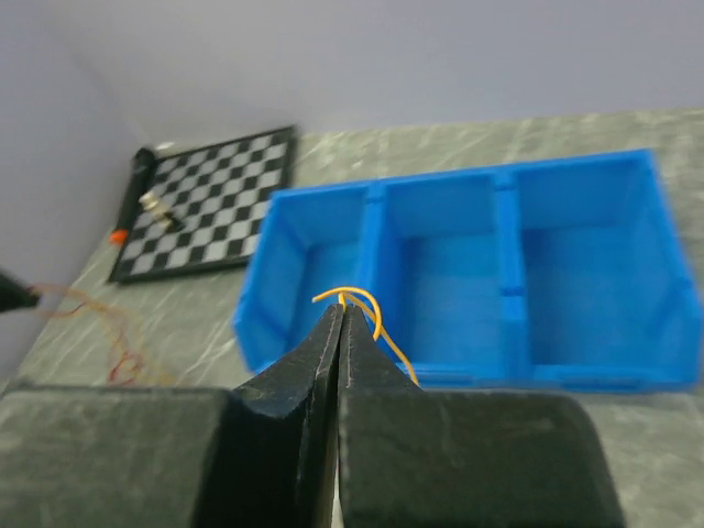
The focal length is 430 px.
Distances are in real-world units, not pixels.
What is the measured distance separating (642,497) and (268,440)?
1.554ft

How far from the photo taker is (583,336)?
478 mm

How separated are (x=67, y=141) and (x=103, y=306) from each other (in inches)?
13.83

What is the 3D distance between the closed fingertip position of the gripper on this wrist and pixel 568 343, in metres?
0.412

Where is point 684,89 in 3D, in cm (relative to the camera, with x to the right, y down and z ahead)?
(45.3, -24.1, 59.8)

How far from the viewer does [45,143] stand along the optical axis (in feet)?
2.578

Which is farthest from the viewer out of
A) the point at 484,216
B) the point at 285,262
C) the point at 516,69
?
the point at 516,69

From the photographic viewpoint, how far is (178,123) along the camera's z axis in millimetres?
915

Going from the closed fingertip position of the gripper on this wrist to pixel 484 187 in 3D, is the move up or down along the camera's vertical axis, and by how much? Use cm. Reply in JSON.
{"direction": "up", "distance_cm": 10.7}

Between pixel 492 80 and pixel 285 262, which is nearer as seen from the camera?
pixel 285 262

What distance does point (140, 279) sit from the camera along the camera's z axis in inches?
28.32

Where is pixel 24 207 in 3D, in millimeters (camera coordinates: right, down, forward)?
(-593, -96, 756)

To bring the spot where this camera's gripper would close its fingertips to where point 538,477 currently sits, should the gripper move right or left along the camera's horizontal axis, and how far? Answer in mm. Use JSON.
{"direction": "right", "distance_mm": 18}

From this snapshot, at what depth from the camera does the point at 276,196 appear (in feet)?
1.928

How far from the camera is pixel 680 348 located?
381 mm

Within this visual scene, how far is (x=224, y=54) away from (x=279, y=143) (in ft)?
0.567

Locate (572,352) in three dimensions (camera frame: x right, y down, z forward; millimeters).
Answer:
(233, 100, 472)

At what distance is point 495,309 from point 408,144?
1.119 feet

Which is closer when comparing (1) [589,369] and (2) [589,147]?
(1) [589,369]

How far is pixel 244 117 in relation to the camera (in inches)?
33.49

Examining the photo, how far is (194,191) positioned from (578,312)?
65.5 centimetres

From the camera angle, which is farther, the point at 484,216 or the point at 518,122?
the point at 518,122

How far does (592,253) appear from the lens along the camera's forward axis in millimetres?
529

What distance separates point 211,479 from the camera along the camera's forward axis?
32 millimetres

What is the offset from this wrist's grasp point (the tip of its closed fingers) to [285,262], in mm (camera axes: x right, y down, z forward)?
(-97, -18, 447)

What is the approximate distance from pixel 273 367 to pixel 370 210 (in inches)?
17.29

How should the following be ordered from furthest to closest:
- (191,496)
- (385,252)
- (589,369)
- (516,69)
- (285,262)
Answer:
(516,69) → (285,262) → (385,252) → (589,369) → (191,496)
